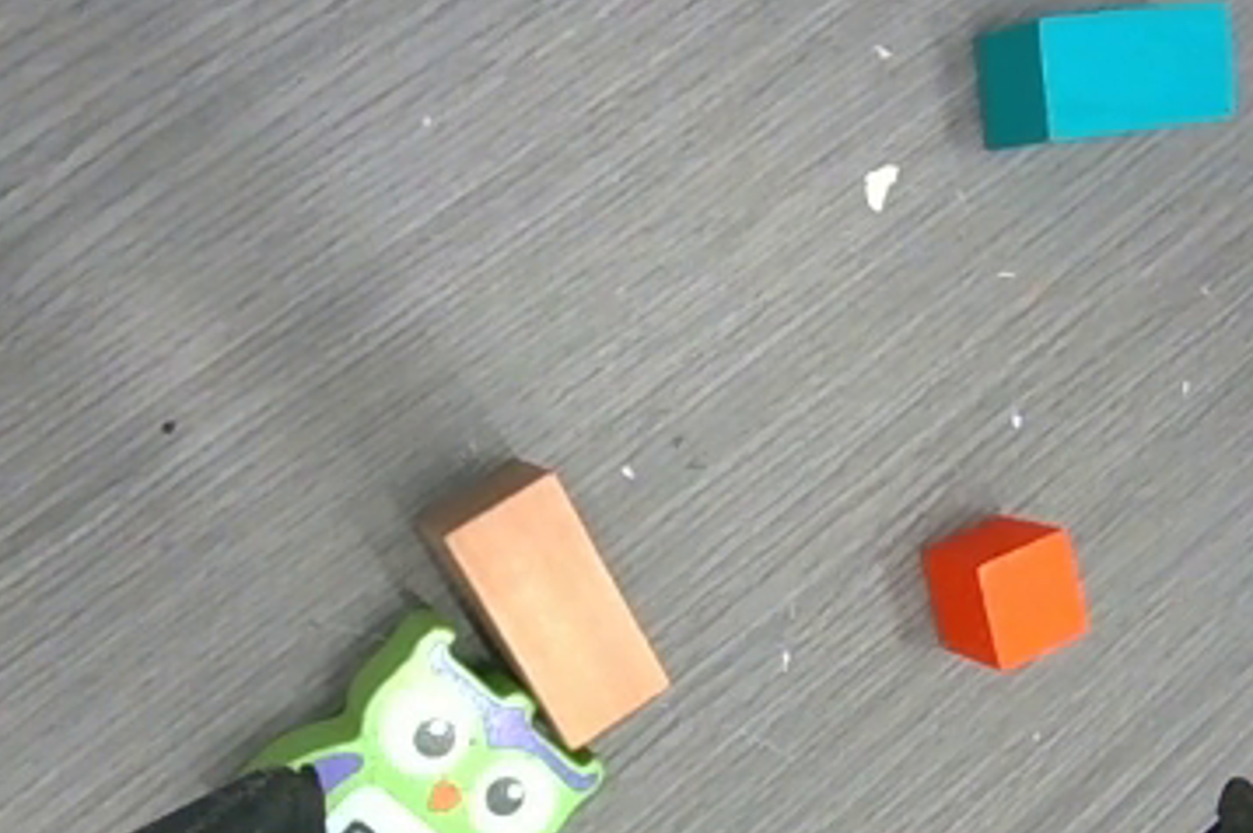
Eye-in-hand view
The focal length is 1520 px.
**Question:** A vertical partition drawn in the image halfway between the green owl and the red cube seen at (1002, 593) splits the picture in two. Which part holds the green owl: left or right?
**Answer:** left

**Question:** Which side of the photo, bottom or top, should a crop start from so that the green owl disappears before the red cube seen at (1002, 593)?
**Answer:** bottom

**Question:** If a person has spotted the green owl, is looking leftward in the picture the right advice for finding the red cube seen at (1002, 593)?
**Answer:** no

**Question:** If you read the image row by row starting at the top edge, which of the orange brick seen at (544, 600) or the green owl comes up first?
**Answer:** the orange brick

